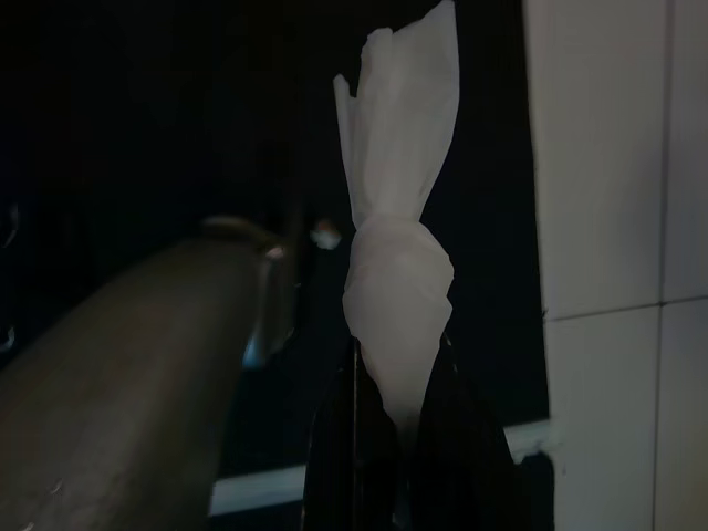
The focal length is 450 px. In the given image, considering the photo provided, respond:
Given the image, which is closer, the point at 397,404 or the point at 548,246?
the point at 397,404

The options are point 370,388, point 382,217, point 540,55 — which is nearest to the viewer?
point 370,388

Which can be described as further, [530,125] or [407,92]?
[530,125]

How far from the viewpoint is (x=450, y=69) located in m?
0.115

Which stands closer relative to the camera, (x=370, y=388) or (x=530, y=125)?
(x=370, y=388)

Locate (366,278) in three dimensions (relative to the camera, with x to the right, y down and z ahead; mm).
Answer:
(2, 3, 84)

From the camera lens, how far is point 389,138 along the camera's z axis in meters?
0.111

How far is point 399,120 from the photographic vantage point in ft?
0.363

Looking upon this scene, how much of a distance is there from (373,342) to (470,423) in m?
0.020

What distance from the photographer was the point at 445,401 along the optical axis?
6.9 centimetres

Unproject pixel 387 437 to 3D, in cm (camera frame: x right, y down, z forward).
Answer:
(0.5, 2.7, 6.9)

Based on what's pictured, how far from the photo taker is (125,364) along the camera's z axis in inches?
4.99

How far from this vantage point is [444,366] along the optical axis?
7.3cm

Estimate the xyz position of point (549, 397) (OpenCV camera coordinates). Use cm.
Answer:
(24.3, 17.2, 55.8)

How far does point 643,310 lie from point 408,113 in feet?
1.916

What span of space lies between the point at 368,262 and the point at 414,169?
0.114 feet

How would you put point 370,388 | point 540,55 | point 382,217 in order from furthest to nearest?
1. point 540,55
2. point 382,217
3. point 370,388

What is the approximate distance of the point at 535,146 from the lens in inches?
19.56

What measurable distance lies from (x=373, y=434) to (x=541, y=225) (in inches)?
19.60

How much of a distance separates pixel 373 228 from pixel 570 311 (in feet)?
1.702

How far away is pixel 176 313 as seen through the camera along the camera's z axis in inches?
6.10

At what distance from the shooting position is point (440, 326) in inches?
3.05
